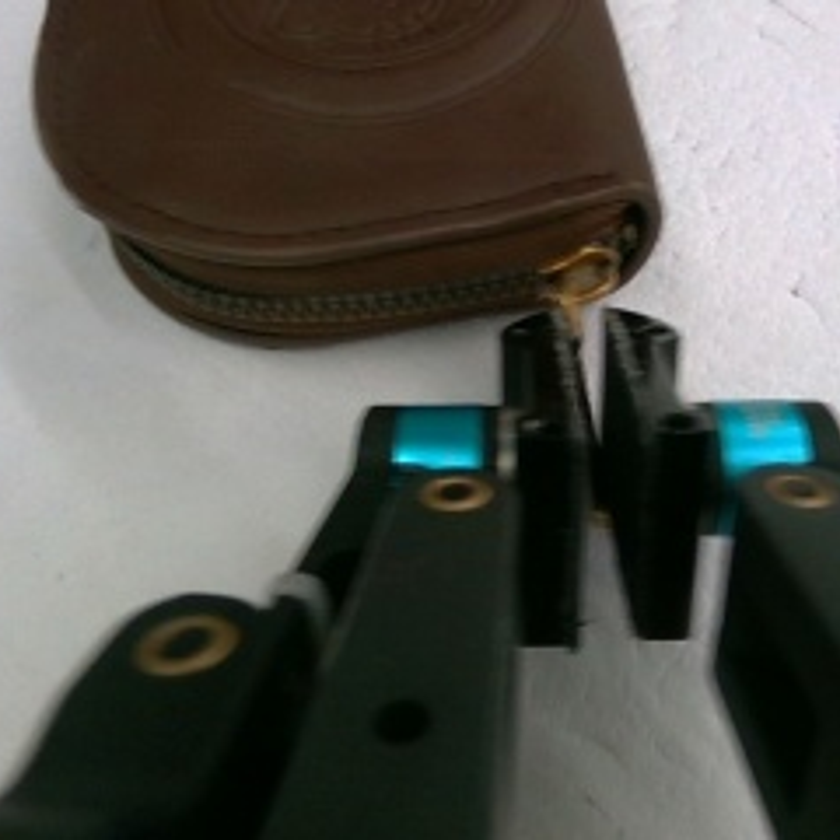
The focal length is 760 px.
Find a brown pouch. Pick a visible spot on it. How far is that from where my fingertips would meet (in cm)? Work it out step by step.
Where the fingertips would meet: pixel (580, 463), depth ≈ 11.2 cm
Brown pouch: pixel (355, 166), depth ≈ 9.6 cm
Ahead = object depth - fingertip depth = 9.6 - 11.2 = -1.6 cm
Right of the fingertips ≈ -3.0 cm
Down from the fingertips ≈ -3.9 cm
Distance = sqrt(ahead^2 + right^2 + down^2) = sqrt((-1.6)^2 + (-3.0)^2 + (-3.9)^2) = 5.2 cm
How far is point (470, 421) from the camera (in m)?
0.084
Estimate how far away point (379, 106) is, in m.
0.100
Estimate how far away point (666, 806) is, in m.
0.090
